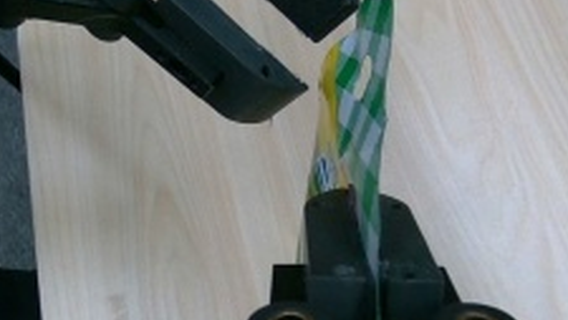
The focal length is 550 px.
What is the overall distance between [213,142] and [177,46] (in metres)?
0.18

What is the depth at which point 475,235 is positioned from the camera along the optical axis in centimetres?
27.9

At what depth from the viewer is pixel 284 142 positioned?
0.31 m

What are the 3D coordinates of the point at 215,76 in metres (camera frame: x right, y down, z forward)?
(-0.016, -0.020, 0.134)

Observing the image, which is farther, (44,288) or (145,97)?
(145,97)

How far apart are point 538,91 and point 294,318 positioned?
291 millimetres

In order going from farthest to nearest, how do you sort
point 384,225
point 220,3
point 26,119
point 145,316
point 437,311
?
point 220,3, point 26,119, point 145,316, point 384,225, point 437,311

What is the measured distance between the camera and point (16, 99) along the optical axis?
1084mm

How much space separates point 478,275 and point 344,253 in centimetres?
20.9

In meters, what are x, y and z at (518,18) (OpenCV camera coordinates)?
(0.145, -0.087, 0.338)

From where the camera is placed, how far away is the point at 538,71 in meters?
0.32

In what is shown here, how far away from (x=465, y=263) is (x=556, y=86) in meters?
0.12

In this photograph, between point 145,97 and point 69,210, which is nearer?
point 69,210

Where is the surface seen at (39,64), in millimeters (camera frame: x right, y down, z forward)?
(-147, -57, 341)

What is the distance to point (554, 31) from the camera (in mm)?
333

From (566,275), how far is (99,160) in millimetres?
255

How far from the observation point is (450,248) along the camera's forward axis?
277 mm

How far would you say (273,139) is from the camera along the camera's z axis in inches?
12.18

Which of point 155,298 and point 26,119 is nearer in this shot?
point 155,298

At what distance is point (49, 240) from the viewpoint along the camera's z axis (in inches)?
11.44

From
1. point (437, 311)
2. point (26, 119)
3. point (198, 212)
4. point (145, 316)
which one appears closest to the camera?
point (437, 311)

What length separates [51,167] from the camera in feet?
1.02

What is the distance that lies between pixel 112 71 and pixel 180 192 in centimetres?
9.2
